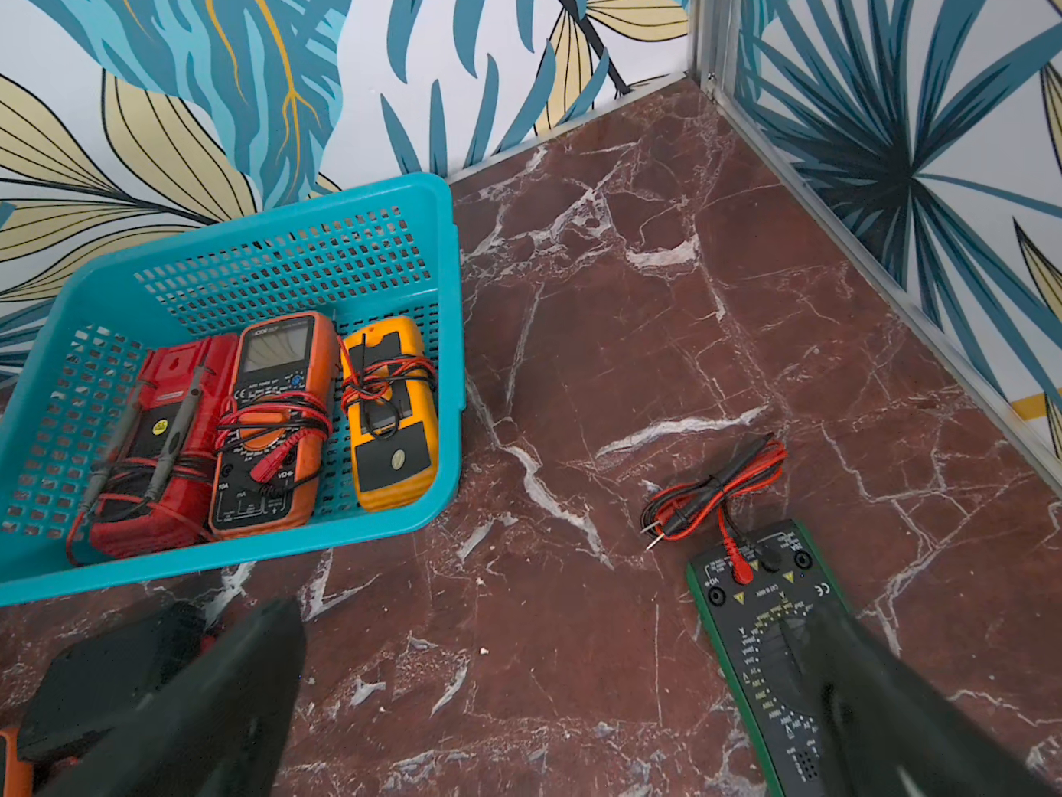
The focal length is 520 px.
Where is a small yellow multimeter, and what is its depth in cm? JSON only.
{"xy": [389, 403], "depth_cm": 40.1}
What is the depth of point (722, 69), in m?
0.59
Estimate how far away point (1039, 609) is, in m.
0.30
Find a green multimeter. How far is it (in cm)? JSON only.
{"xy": [741, 613], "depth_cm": 30.4}
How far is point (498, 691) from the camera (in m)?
0.33
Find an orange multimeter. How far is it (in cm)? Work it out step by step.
Pixel: (277, 419)
Edge pixels: (219, 420), (329, 431)
Apparent span = sqrt((329 - 219)^2 + (431 - 420)^2) = 111 px
Physical span: about 8.6 cm
Distance = focal length * physical span / apparent span = 520 * 8.6 / 111 = 40.3 cm
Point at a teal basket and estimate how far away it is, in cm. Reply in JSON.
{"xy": [353, 256], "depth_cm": 46.4}
